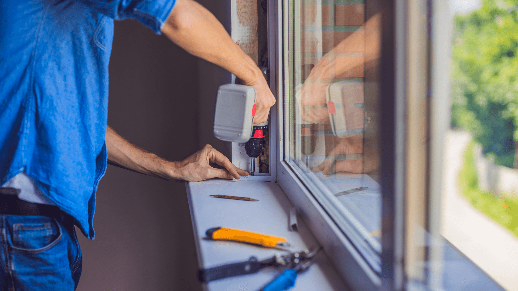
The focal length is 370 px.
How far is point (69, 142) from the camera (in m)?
0.777
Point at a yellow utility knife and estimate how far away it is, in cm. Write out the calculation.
Pixel: (246, 236)
Edge pixels: (205, 232), (291, 245)
Size in the image = sqrt((291 - 205)^2 + (245 - 232)^2) = 87 px
Physical size: about 14.8 cm
Depth = focal length * physical size / size in the image = 370 * 14.8 / 87 = 62.9 cm
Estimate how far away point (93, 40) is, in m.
0.782
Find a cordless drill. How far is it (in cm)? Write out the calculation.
Pixel: (239, 118)
Edge pixels: (230, 84), (252, 174)
Size in the image = sqrt((252 - 230)^2 + (174 - 84)^2) = 93 px
Physical size: about 19.4 cm
Depth = focal length * physical size / size in the image = 370 * 19.4 / 93 = 77.2 cm
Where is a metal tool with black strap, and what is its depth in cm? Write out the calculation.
Pixel: (257, 265)
Edge pixels: (199, 276), (320, 249)
Size in the image = sqrt((320 - 199)^2 + (276 - 249)^2) = 124 px
Physical size: about 18.6 cm
Depth = focal length * physical size / size in the image = 370 * 18.6 / 124 = 55.5 cm
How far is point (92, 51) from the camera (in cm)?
79.2
